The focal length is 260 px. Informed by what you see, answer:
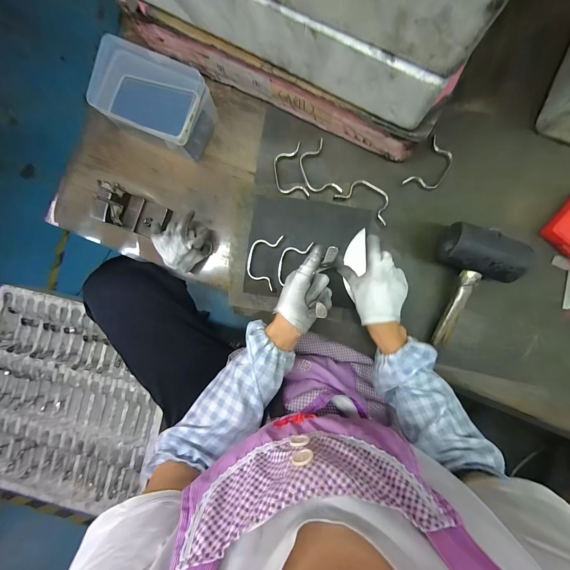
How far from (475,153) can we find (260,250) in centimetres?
41.3

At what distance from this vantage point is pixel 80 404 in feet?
2.471

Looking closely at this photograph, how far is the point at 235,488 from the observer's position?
0.236m

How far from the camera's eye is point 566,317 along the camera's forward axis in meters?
0.454

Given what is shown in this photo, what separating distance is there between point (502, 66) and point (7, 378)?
4.619 ft

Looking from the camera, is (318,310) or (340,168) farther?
(340,168)

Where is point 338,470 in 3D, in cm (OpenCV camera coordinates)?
(4.3, 15.1, 21.2)

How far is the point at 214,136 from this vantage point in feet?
1.615

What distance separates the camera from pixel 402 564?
6.94 inches

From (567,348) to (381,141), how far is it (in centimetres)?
48.5

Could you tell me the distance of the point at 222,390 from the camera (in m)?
0.369

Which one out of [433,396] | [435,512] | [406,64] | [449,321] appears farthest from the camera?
[449,321]

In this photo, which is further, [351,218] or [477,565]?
[351,218]

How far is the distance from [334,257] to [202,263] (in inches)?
10.09

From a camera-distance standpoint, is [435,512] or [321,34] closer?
[435,512]

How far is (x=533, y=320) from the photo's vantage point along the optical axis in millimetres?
457

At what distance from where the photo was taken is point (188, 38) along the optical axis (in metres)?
0.424

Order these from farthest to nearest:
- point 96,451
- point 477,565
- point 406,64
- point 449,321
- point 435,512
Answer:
point 96,451, point 449,321, point 406,64, point 435,512, point 477,565

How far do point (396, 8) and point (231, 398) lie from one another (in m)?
0.473

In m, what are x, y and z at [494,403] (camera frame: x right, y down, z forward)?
(0.377, 0.214, 0.469)

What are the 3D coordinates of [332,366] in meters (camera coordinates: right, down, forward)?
(0.090, 0.154, 0.488)

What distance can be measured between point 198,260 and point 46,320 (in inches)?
24.68

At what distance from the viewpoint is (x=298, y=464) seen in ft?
0.722
